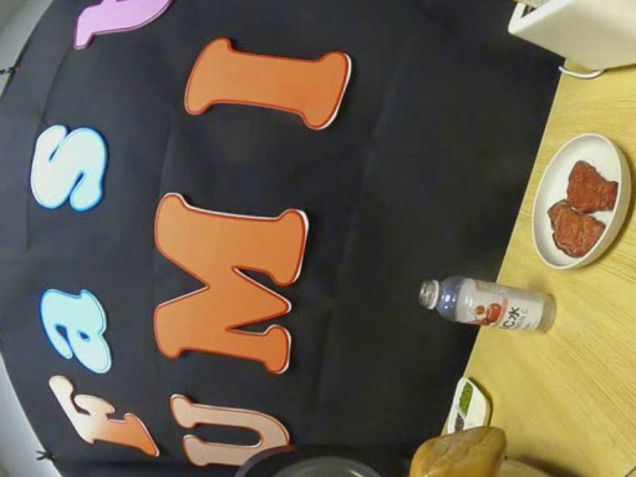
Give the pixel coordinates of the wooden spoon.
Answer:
(454,473)

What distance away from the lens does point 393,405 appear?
31.89 inches

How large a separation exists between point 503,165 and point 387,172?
21.7 centimetres

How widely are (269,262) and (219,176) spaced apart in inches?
8.08

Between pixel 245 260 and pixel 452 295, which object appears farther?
pixel 245 260

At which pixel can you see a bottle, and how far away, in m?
[489, 305], 0.466 m

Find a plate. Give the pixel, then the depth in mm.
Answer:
[583, 199], 441 mm

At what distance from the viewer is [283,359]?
79.2 centimetres

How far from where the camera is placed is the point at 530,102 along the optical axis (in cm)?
64.0

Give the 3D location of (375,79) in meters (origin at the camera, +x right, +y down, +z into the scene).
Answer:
(0.080, -0.325, 0.664)

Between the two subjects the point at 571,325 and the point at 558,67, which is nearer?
the point at 571,325

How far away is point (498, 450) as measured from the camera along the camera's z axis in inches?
3.67

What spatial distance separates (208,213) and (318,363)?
40.3cm

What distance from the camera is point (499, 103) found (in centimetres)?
64.9

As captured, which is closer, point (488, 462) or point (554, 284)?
point (488, 462)

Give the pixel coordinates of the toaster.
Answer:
(607, 13)

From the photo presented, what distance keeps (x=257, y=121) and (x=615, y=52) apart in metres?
0.574

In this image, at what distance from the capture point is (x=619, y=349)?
316 millimetres

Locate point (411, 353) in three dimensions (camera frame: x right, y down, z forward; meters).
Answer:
(0.187, 0.268, 0.776)

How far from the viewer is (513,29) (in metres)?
0.423

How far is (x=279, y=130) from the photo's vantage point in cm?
70.1
